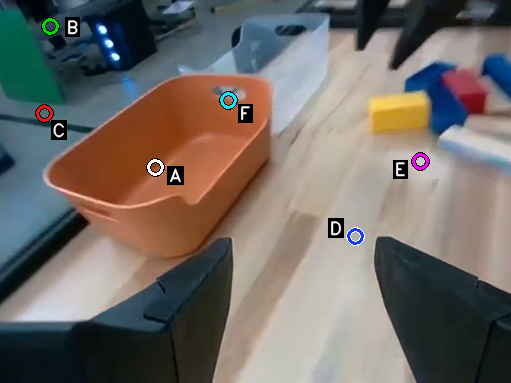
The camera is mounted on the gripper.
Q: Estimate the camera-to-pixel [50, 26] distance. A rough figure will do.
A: Approximately 281 cm.
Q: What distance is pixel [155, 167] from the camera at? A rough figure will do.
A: Approximately 40 cm.
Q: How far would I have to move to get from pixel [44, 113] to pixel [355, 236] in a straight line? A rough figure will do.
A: Approximately 316 cm.
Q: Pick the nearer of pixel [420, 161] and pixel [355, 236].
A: Pixel [355, 236].
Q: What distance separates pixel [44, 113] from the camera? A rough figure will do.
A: Approximately 282 cm.
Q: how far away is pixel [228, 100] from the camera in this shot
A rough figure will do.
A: Approximately 39 cm.
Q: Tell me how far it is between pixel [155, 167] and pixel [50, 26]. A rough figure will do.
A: Approximately 313 cm.
